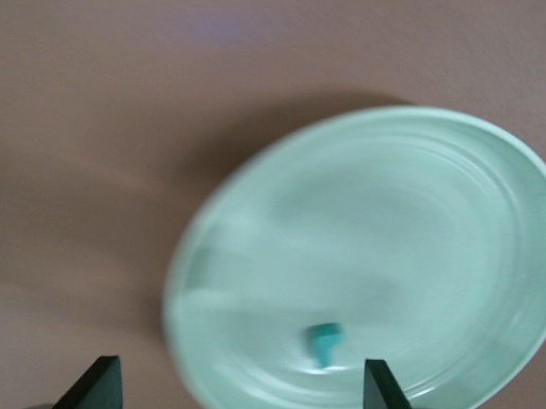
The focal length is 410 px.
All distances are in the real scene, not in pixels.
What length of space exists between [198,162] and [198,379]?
0.362ft

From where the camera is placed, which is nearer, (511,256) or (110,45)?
(110,45)

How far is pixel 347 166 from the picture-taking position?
0.184 metres

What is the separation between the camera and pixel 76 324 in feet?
0.693

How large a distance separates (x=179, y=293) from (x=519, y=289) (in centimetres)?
17.5

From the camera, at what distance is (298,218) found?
19.2 centimetres

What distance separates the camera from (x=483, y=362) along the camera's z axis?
0.759ft

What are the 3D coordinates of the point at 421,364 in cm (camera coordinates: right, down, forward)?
(8.7, 9.4, 23.8)

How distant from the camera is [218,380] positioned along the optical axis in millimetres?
215

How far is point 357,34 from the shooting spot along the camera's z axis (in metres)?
0.172

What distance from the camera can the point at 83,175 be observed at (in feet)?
0.598

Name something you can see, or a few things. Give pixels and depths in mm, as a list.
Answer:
- green plate (442, 217): 203 mm

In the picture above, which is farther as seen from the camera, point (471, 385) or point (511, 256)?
point (471, 385)

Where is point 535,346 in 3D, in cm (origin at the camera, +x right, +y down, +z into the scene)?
(14.1, 7.7, 21.7)

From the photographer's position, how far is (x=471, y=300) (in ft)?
0.736

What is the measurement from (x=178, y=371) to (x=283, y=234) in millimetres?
106

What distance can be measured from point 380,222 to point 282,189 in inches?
2.13
